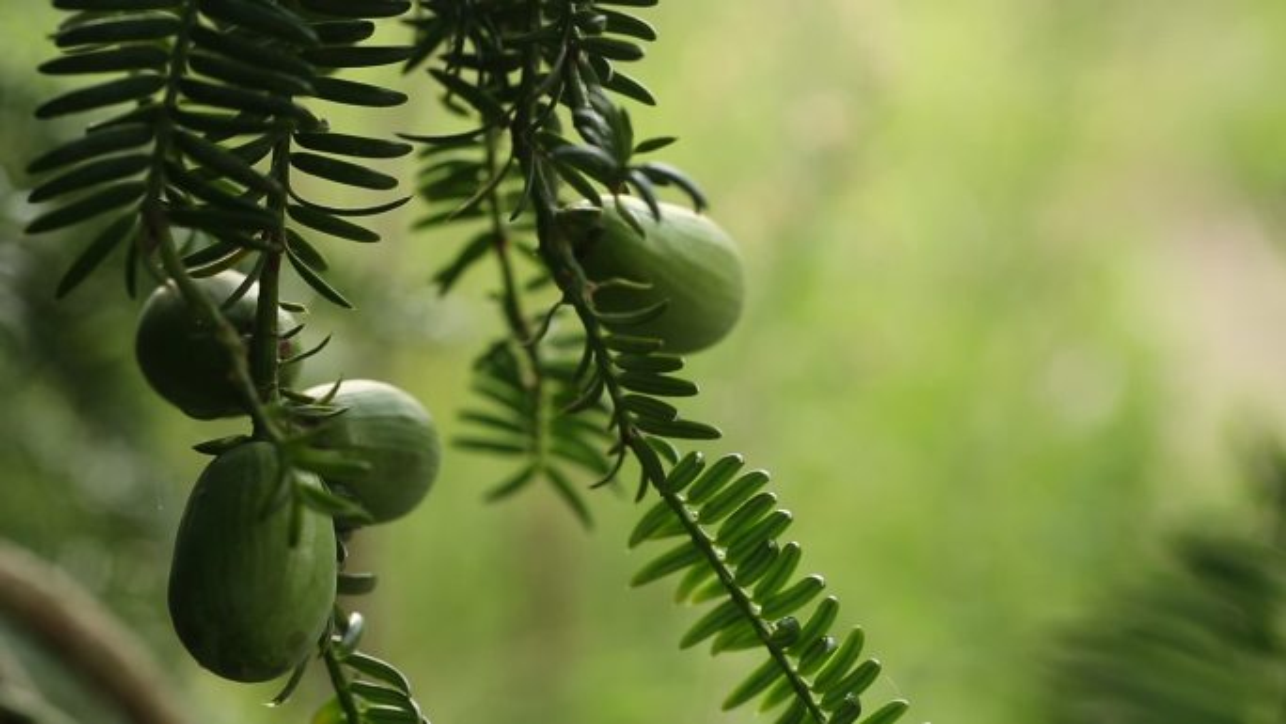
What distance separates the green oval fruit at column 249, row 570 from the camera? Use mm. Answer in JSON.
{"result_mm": 302}
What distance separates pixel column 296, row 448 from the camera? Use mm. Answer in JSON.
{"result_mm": 288}
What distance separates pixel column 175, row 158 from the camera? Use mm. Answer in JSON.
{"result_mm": 301}
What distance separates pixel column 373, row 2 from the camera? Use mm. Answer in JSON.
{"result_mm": 318}
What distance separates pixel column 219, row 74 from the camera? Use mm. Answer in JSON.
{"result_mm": 303}
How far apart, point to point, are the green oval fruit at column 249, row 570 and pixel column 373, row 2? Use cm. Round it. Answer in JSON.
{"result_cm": 8}
